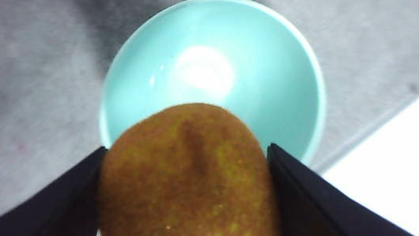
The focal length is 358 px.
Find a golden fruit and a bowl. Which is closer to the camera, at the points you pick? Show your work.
Golden fruit: at (188, 184), depth ≈ 9.2 cm
Bowl: at (206, 70), depth ≈ 23.9 cm
Compare the depths: 9.2 < 23.9
Closer: golden fruit
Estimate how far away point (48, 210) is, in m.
0.083
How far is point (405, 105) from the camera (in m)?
0.270
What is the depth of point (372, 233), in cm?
7.2
